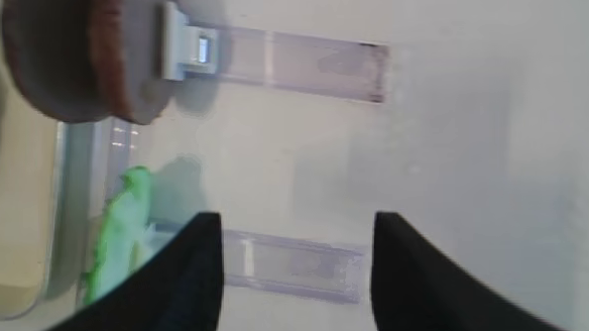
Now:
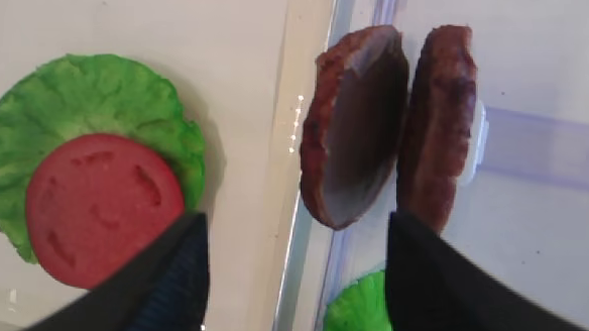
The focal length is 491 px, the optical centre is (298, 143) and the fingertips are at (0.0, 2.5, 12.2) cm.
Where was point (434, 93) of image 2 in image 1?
out of view
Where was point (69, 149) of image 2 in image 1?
out of view
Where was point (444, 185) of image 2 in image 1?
[109, 61]
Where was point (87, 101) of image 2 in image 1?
out of view
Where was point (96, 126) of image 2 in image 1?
out of view
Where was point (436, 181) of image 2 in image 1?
[103, 58]
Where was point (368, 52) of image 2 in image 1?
out of view
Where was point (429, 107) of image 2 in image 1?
out of view
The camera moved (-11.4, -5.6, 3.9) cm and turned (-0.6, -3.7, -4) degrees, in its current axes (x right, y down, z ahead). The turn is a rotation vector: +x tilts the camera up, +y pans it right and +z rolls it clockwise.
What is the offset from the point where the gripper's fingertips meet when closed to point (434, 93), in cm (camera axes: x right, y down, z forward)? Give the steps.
In image 1: out of view, so can't triangulate
Depth ≈ 17.1 cm
Right of the camera = (x - centre x) * depth / focal length = (434 - 298) * 17.1 / 491 = 4.7 cm
Down from the camera = (y - centre y) * depth / focal length = (93 - 143) * 17.1 / 491 = -1.7 cm
Offset = (right, down, depth) - fingertips = (4.7, -1.7, 17.1) - (0.0, 2.5, 12.2) = (4.7, -4.2, 4.9) cm
Would closing now pinch that exact spot? no
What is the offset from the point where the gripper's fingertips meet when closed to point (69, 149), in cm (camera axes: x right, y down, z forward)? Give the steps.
In image 1: out of view, so can't triangulate
Depth ≈ 25.2 cm
Right of the camera = (x - centre x) * depth / focal length = (69 - 298) * 25.2 / 491 = -11.8 cm
Down from the camera = (y - centre y) * depth / focal length = (149 - 143) * 25.2 / 491 = 0.3 cm
Offset = (right, down, depth) - fingertips = (-11.8, 0.3, 25.2) - (0.0, 2.5, 12.2) = (-11.8, -2.2, 13.0) cm
Would closing now pinch that exact spot? no
